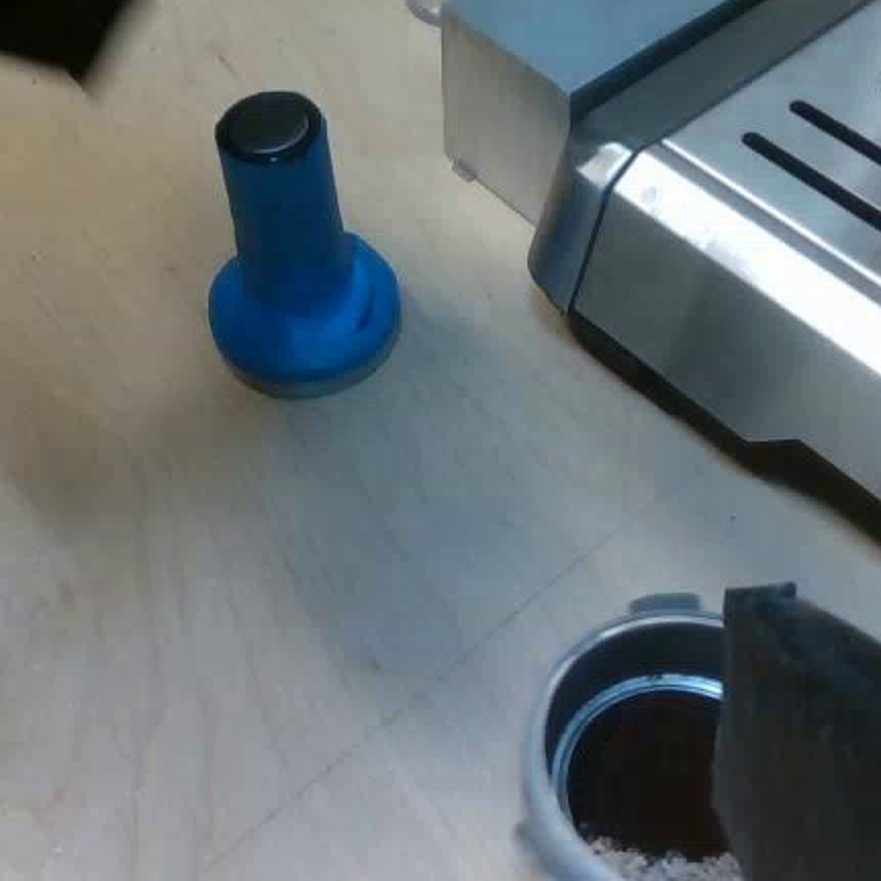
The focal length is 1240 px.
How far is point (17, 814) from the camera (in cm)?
26.5
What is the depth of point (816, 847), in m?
0.090
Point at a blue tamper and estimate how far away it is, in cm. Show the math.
Pixel: (305, 297)
Edges: (220, 123), (340, 387)
Size in pixels = sqrt((340 - 220)**2 + (387 - 123)**2) = 290 px
True size ~ 7.3 cm
Depth = focal length * true size / size in pixels = 1240 * 7.3 / 290 = 31.2 cm
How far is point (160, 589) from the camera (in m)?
0.294
